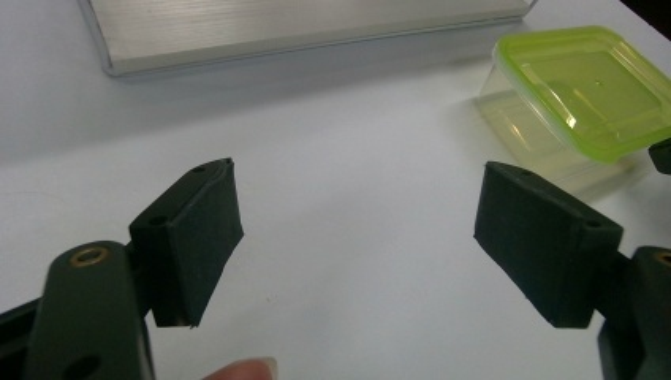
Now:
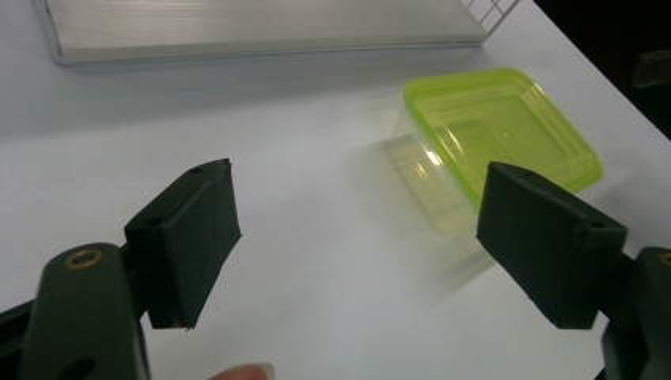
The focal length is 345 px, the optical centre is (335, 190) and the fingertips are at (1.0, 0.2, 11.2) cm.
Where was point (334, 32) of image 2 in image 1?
[365, 20]
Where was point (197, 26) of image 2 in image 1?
[231, 27]
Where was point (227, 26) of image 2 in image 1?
[259, 24]
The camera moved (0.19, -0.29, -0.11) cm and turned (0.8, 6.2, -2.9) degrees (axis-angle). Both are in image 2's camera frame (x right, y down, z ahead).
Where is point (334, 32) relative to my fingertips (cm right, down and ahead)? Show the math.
In image 1: (365, 20)
Lens distortion: small
Corrected for the turn = (365, 20) rotated by (-0.8, -6.2, 2.9) degrees = (336, 28)
Parallax in y = 28 − 32 = -4 px, too small to triangulate
Depth ≈ 27.8 cm
Right of the camera = (x − centre x) × depth / focal length = (334 − 335) × 27.8 / 345 = -0.1 cm
Down from the camera = (y − centre y) × depth / focal length = (32 − 190) × 27.8 / 345 = -12.7 cm
From the fingertips = (right, down, depth) − fingertips = (-0.1, -12.7, 27.8) − (1.0, 0.2, 11.2) = (-1.1, -12.9, 16.6) cm
Between the fingers? no
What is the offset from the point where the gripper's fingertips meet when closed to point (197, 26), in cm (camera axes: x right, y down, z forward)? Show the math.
In image 1: (231, 27)
Lens distortion: small
Corrected for the turn = (231, 27) rotated by (-0.8, -6.2, 2.9) degrees = (198, 21)
Parallax in y = 21 − 26 = -5 px, too small to triangulate
Depth ≈ 22.6 cm
Right of the camera ≈ -9.2 cm
Down from the camera ≈ -10.9 cm
From the fingertips = (right, down, depth) − fingertips = (-9.2, -10.9, 22.6) − (1.0, 0.2, 11.2) = (-10.2, -11.1, 11.4) cm
Between the fingers? no
